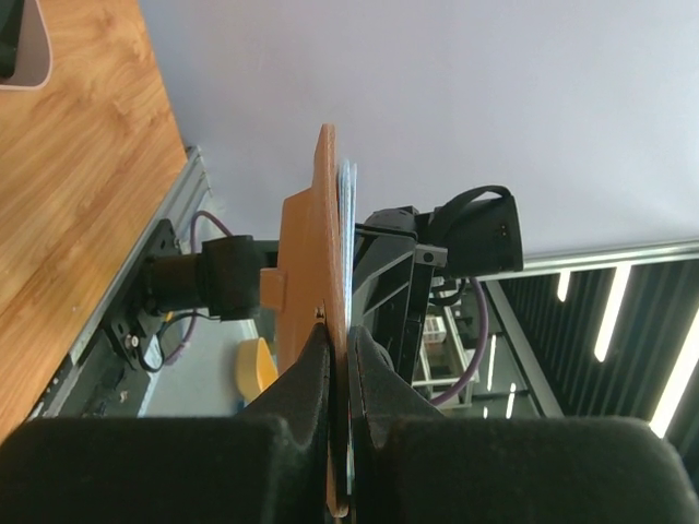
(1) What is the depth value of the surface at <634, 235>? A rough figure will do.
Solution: 88 cm.
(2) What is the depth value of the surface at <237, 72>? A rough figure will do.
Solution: 70 cm.
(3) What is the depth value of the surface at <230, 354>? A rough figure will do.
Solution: 80 cm.
